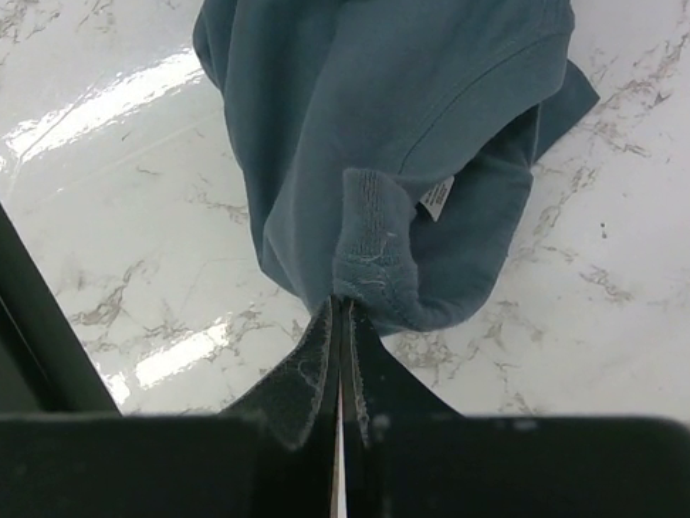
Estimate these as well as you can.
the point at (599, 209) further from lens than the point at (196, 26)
yes
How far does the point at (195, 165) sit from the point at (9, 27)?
~5 inches
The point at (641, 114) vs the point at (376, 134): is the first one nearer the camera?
no
